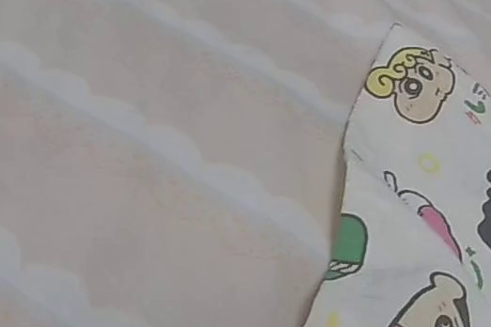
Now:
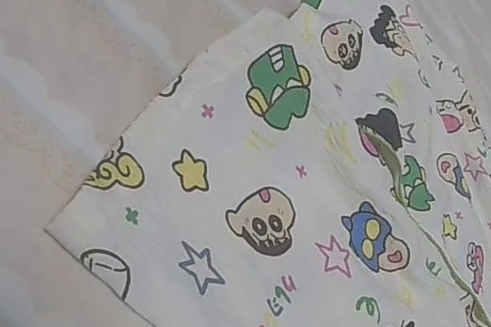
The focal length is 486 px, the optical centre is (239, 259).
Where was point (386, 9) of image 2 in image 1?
out of view
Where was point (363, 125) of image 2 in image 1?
out of view
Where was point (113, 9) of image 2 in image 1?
out of view
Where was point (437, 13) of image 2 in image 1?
out of view
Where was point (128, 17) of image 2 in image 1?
out of view
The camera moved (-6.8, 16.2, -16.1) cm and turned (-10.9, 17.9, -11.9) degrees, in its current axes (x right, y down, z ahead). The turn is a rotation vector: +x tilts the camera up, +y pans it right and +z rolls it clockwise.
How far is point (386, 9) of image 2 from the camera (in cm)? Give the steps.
Match in image 1: out of view, so can't triangulate
Depth by eye ~ 40.0 cm
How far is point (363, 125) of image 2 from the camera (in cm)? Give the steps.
Match in image 1: out of view, so can't triangulate
Depth by eye ~ 33.6 cm
